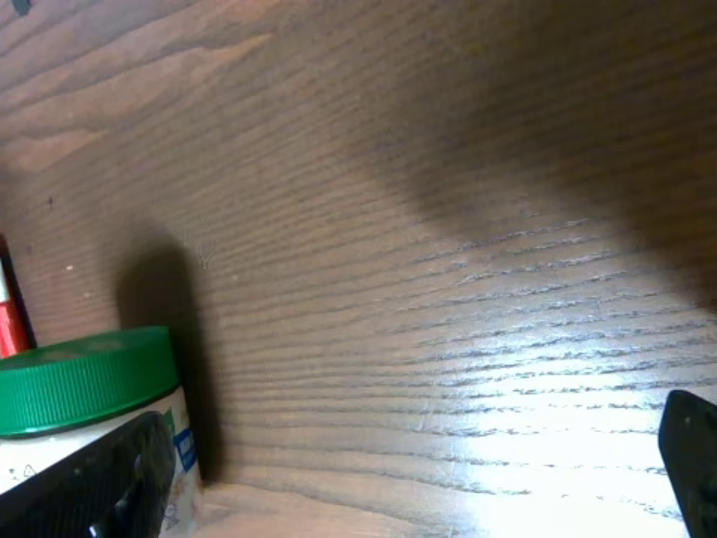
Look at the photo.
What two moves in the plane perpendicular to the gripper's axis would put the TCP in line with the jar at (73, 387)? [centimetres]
Left 11.5cm and down 3.7cm.
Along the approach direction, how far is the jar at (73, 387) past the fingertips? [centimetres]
6.3cm.
